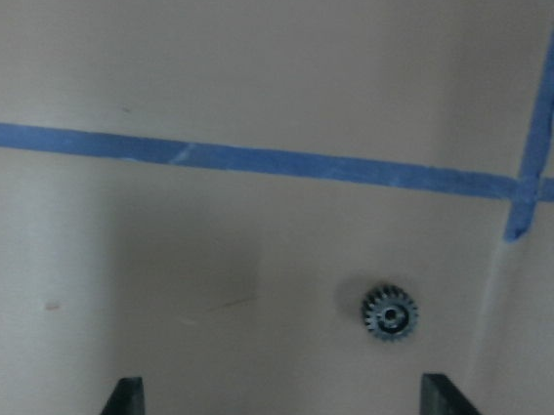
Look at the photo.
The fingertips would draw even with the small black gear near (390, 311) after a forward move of 3.2 centimeters.
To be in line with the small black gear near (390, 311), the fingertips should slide 4.9 centimeters right.
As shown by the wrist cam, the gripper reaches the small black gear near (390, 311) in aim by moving up.
